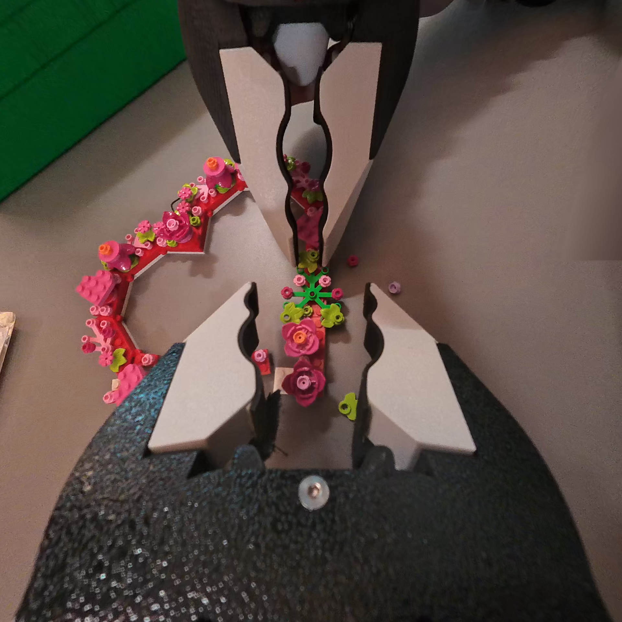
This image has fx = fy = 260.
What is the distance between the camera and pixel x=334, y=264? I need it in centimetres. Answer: 18 centimeters
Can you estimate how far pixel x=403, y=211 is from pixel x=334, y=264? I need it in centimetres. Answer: 6 centimeters
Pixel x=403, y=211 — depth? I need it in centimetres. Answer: 19 centimeters
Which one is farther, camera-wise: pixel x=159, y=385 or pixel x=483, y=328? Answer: pixel x=483, y=328
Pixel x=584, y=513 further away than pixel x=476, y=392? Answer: yes
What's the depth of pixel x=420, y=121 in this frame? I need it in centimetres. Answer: 20 centimeters
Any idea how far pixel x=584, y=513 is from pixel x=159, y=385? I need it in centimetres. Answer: 21 centimeters
